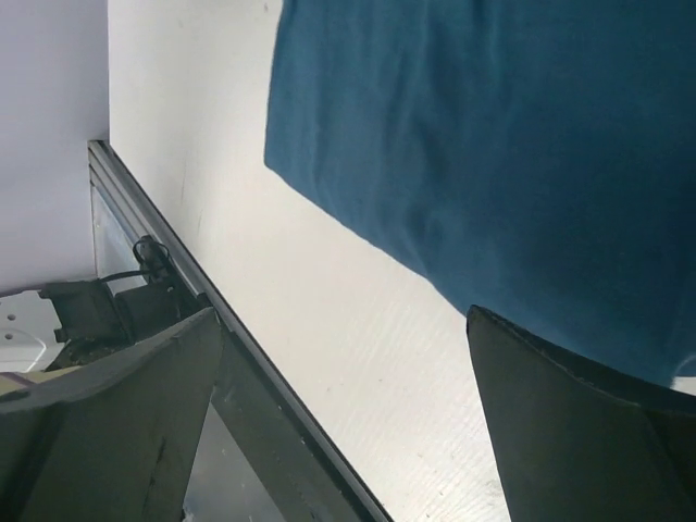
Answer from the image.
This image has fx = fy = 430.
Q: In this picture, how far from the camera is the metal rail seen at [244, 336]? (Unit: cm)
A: 44 cm from the camera.
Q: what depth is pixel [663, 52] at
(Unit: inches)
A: Close to 5 in.
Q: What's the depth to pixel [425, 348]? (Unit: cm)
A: It's 26 cm away.
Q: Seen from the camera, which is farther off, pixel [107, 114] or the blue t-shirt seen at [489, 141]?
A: I'd go with pixel [107, 114].
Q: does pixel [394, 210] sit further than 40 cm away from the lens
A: no
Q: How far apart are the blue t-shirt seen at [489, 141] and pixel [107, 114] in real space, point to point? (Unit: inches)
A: ~25 in
